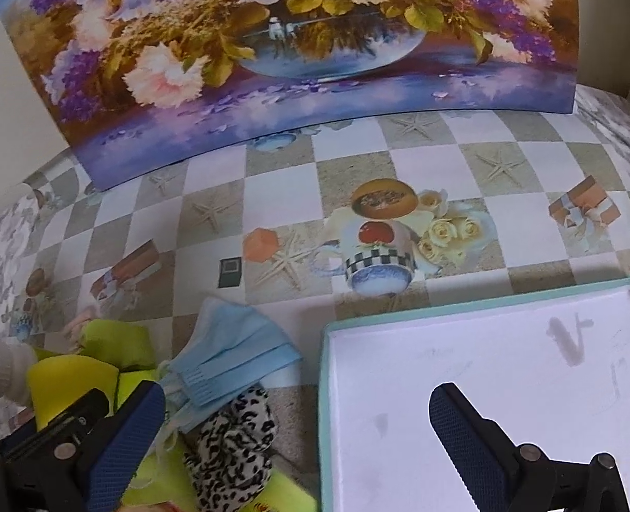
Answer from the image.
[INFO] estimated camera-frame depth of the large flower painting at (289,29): 8.8 in.
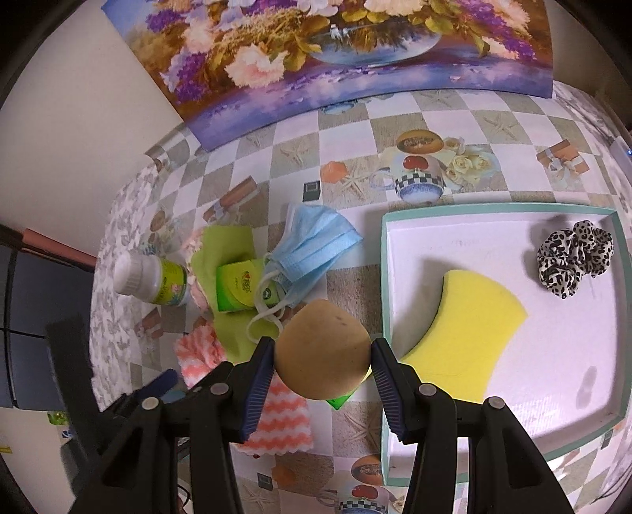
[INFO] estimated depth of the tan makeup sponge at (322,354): 4.1 in.
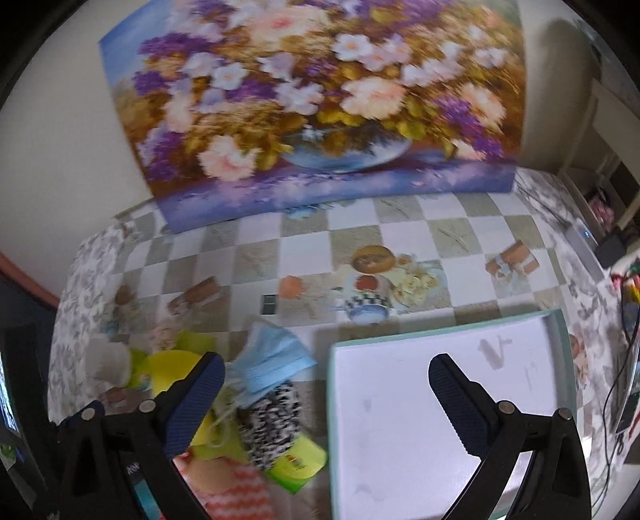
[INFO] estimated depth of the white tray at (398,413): 8.3 in.
